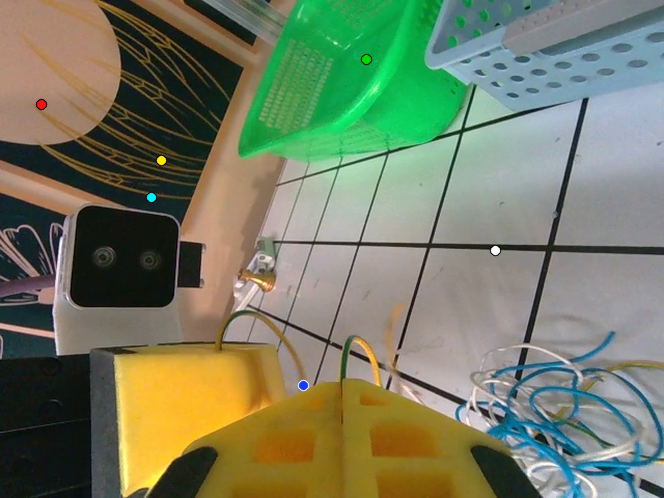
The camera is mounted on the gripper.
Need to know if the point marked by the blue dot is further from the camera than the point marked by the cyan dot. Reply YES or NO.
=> NO.
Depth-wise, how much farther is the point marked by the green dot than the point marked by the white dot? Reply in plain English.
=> About 27.1 centimetres further away.
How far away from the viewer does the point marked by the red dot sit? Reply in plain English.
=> About 59.2 centimetres.
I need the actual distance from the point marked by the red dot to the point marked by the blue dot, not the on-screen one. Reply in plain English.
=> Around 55.8 centimetres.
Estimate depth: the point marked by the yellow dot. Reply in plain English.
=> Somewhere near 67.3 centimetres.
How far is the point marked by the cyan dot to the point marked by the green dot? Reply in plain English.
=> About 40.0 centimetres apart.
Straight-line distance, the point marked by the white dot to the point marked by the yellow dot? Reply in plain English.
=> My estimate is 58.2 centimetres.
